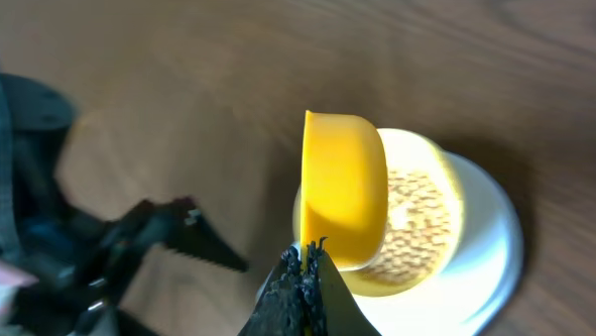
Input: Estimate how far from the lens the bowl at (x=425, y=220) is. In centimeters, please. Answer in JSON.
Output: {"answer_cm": 23.6}
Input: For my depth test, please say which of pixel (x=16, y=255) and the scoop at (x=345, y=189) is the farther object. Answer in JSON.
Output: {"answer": "pixel (x=16, y=255)"}
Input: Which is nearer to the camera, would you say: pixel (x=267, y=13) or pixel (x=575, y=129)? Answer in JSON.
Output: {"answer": "pixel (x=575, y=129)"}
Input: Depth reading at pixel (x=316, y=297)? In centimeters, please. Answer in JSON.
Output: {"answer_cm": 7.1}
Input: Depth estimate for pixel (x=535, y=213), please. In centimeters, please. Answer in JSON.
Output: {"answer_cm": 24.2}
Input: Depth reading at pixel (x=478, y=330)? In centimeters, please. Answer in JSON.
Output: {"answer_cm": 21.9}
